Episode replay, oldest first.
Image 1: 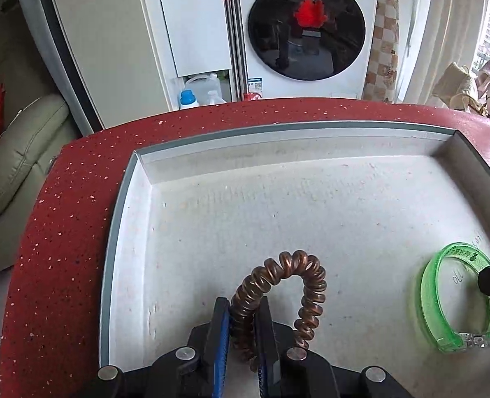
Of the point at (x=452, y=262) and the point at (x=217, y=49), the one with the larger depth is the point at (x=217, y=49).
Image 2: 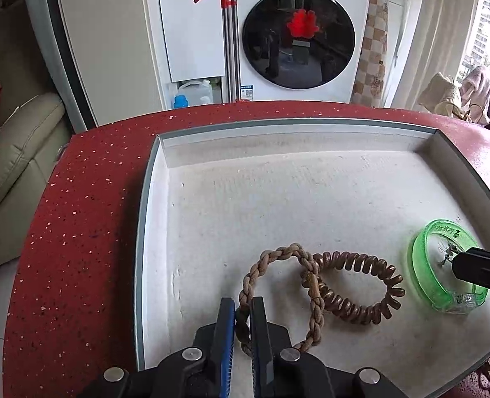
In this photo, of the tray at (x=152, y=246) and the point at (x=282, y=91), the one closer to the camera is the tray at (x=152, y=246).
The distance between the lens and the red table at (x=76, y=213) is 0.190 meters.
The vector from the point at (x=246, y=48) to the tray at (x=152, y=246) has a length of 1.030 meters.
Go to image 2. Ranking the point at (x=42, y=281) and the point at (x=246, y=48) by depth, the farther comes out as the point at (x=246, y=48).
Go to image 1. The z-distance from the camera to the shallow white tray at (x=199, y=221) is 0.166 meters.
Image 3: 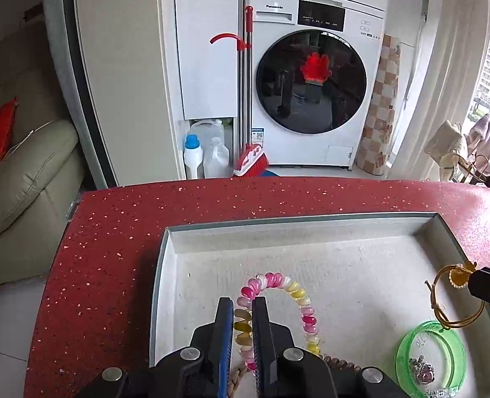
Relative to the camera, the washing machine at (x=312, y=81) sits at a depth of 0.984 meters.
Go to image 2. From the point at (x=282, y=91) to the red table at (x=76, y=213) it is 1.094 meters.
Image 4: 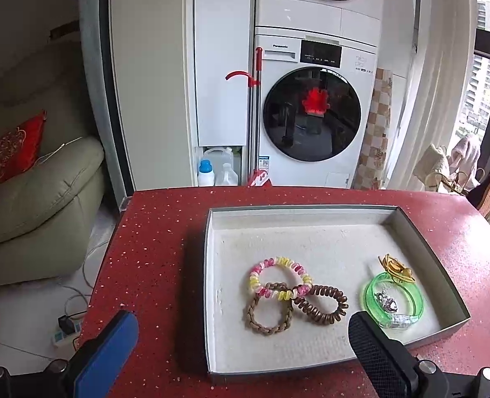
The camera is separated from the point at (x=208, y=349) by 0.173 meters.
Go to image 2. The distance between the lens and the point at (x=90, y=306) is 0.135 meters.
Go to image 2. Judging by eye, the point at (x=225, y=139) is 0.204 meters from the camera.
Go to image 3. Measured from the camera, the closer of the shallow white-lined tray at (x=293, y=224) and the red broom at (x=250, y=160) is the shallow white-lined tray.
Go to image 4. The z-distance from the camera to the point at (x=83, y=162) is 0.739 meters.
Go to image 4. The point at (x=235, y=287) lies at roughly 0.263 meters from the camera.
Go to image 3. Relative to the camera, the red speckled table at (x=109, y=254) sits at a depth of 0.229 meters.
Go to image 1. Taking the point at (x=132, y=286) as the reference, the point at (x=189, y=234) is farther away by 0.032 meters.
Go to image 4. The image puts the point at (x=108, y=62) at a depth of 0.718 meters.
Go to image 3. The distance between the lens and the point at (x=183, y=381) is 0.058 meters.
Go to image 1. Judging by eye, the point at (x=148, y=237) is 0.160 meters from the camera.
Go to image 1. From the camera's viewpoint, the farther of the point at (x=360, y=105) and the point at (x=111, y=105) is the point at (x=111, y=105).
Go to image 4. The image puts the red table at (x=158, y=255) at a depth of 0.308 meters.
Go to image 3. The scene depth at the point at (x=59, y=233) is 0.640 meters.
